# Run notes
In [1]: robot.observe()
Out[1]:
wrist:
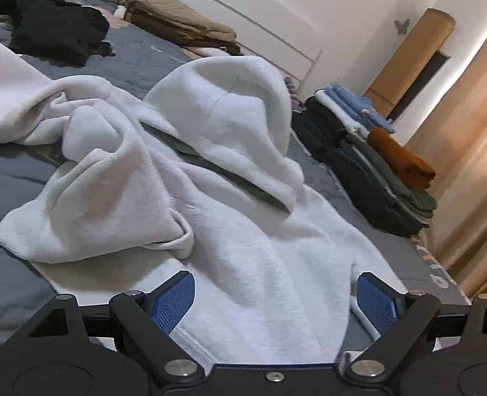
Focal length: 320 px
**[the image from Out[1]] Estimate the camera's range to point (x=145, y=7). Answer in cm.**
124.0 cm

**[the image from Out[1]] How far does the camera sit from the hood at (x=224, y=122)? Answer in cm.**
43.1 cm

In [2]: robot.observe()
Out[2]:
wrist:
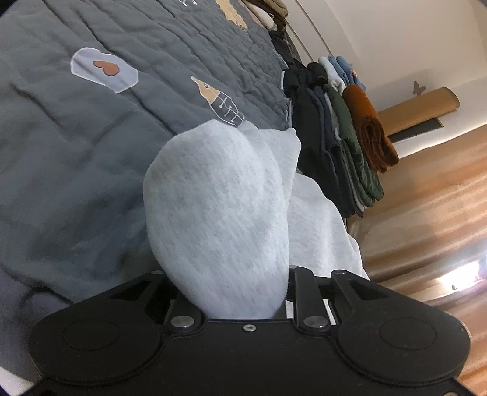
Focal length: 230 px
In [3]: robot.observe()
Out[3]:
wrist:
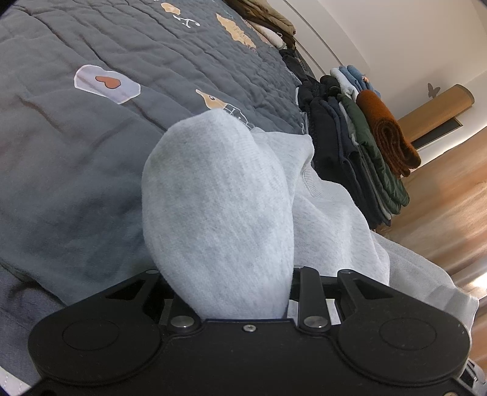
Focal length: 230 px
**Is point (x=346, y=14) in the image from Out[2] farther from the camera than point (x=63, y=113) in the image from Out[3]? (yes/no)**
yes

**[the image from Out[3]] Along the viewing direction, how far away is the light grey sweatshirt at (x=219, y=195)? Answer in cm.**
7.7 cm

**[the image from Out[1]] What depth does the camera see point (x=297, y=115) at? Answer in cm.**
128.8 cm

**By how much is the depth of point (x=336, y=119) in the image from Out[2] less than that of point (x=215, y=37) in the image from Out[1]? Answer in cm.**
100.4 cm

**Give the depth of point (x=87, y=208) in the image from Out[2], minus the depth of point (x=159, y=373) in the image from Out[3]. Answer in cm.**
7.0 cm

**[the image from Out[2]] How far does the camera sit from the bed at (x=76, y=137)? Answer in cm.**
10.7 cm

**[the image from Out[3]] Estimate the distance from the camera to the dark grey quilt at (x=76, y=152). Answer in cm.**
11.3 cm

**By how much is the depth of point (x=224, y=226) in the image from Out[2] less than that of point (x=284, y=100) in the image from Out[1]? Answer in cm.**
36.4 cm

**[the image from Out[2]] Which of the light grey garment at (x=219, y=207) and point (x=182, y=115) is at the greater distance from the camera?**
point (x=182, y=115)

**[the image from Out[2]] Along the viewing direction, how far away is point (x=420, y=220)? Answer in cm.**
102.4 cm

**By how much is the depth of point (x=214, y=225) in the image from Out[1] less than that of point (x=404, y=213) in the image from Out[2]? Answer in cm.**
76.5 cm

